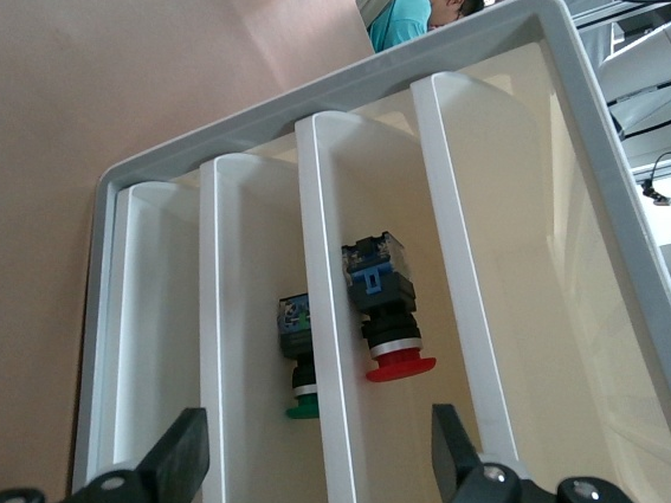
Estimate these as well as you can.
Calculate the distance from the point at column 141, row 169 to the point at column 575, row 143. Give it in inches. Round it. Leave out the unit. 10
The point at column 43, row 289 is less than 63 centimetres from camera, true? yes
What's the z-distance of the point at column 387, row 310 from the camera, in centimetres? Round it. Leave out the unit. 25
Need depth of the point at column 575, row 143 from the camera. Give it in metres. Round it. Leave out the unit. 0.19
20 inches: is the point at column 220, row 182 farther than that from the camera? no
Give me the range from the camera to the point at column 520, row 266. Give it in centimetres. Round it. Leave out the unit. 49
